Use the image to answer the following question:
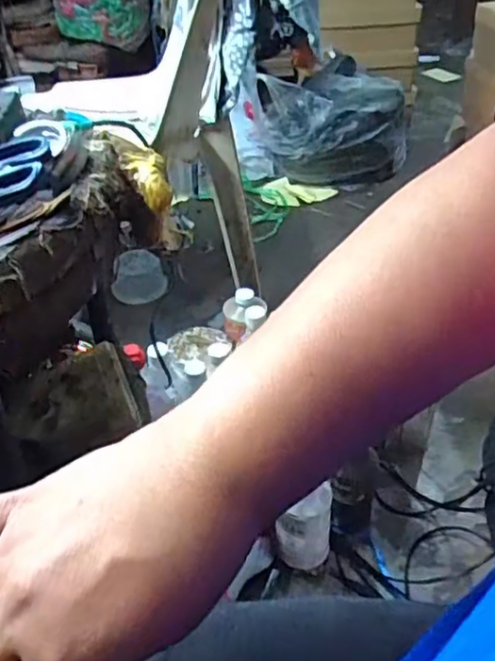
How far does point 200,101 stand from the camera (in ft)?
2.939

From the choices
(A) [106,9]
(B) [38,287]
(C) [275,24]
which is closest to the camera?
(B) [38,287]

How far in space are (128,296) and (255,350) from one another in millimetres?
1009

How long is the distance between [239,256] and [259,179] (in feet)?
1.967

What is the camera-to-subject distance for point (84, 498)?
237mm

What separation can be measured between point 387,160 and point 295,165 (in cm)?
25.8

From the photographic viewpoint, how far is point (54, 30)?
160.3 centimetres

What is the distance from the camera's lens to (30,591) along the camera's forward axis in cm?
21.5

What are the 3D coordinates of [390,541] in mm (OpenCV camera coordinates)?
(188, 277, 846)

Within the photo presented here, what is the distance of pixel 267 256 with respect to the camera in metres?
1.396

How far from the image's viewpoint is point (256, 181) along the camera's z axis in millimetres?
1661

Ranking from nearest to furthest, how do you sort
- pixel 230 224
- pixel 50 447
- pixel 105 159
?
pixel 105 159 → pixel 50 447 → pixel 230 224

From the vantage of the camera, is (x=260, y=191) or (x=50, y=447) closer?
(x=50, y=447)

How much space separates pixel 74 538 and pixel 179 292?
1046mm

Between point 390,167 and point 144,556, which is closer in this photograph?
point 144,556

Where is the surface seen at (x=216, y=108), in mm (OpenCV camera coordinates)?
(-49, -348, 955)

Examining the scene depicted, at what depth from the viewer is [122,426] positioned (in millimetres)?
582

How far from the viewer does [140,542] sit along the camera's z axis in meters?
0.222

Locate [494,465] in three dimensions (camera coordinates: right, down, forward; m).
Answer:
(0.298, 0.162, 0.775)

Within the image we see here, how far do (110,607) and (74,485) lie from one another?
0.165 ft

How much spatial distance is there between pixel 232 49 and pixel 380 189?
2.576ft

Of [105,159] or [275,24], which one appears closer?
[105,159]

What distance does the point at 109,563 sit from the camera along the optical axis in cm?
21.9
